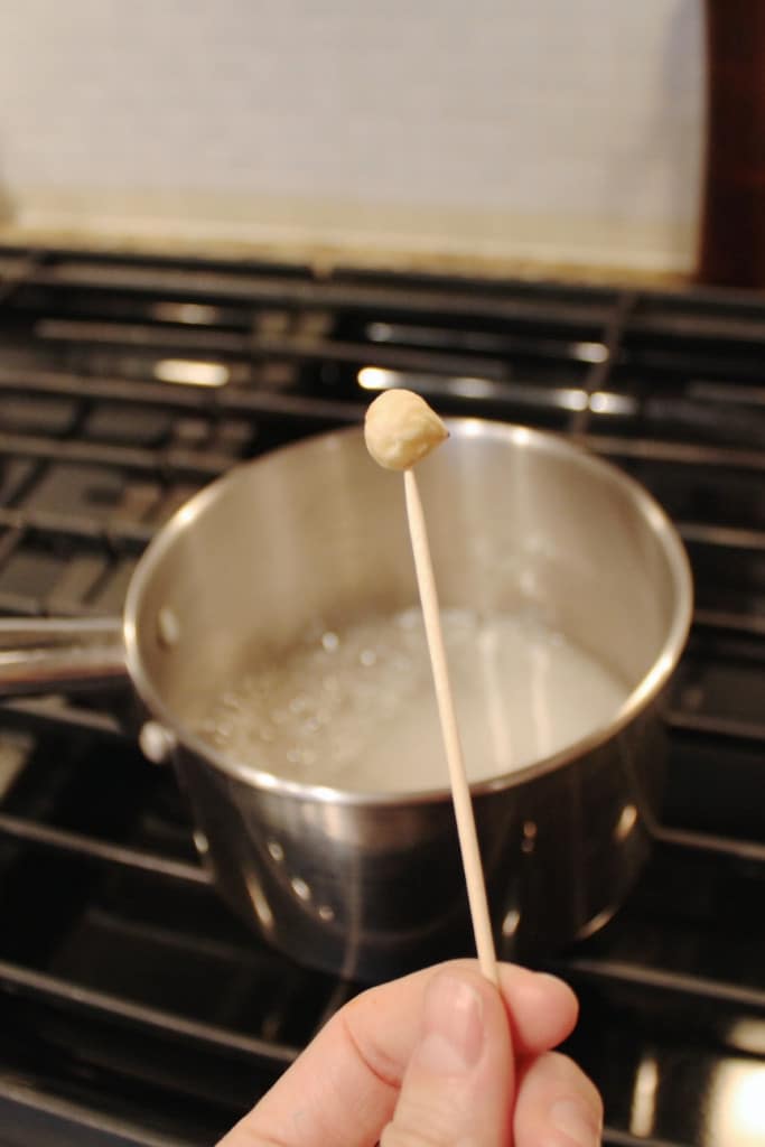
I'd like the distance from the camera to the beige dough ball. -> 40.2 cm
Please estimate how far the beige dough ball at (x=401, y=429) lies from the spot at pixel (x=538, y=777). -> 9.7 cm
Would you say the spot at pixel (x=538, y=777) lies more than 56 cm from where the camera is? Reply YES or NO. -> NO
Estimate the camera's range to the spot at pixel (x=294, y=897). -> 48.7 cm
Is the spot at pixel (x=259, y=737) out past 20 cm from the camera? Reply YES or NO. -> YES
